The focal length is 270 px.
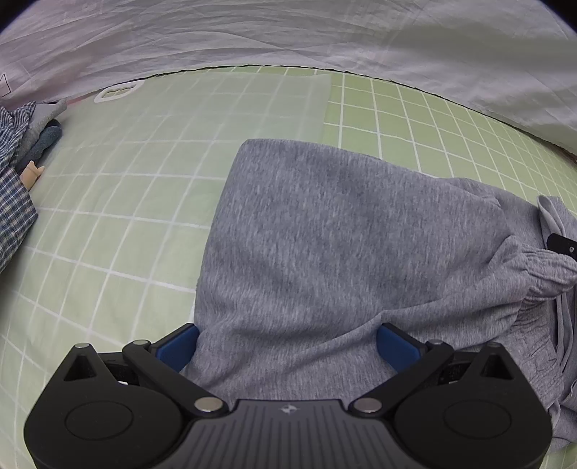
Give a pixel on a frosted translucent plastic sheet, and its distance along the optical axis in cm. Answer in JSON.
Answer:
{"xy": [216, 108], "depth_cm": 25.1}

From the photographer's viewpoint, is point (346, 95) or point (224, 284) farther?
point (346, 95)

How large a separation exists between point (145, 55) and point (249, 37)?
0.175m

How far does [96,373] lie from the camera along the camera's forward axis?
0.064 meters

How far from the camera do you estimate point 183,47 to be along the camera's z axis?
0.295 metres

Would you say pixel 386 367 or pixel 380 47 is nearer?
pixel 386 367

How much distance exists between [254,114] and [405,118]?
0.558 ft

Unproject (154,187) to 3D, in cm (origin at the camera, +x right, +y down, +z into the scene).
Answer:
(-11.2, -6.4, 20.2)

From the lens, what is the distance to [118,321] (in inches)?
6.02

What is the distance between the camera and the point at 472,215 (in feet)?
0.431

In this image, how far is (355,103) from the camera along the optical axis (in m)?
0.261

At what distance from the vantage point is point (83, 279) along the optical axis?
0.541ft

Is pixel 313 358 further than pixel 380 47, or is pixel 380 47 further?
pixel 380 47

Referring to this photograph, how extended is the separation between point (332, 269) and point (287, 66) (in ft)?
1.072

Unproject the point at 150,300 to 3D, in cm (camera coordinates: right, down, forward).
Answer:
(-9.0, 2.5, 16.0)

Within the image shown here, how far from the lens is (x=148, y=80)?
0.302 m

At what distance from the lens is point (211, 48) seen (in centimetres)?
29.9

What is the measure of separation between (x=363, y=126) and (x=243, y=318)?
22.3 centimetres
